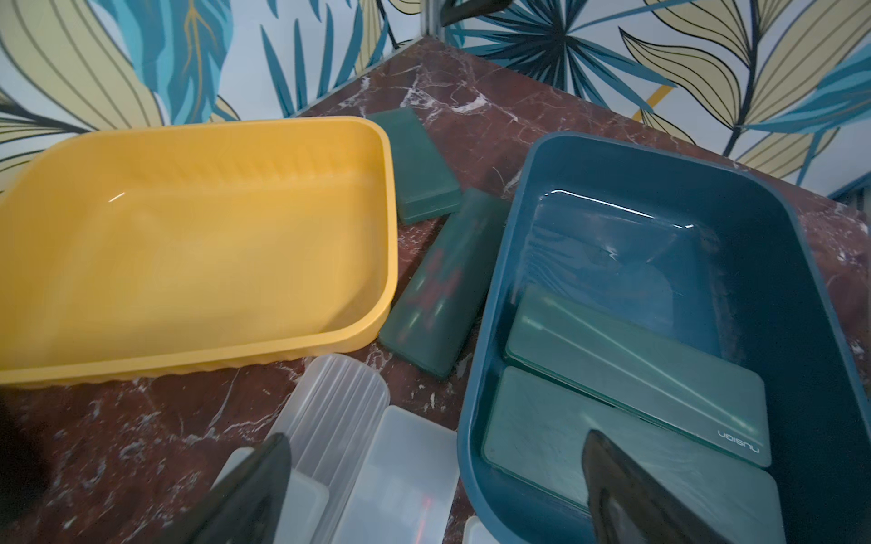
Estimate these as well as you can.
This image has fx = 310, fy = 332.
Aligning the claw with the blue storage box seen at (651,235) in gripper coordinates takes 252 mm to the right and 37 mm down.
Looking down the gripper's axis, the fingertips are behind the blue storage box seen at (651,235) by 270 mm.
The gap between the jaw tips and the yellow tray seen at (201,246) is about 356 mm.
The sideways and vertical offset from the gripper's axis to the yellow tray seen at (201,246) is 255 mm to the left and 40 mm down.
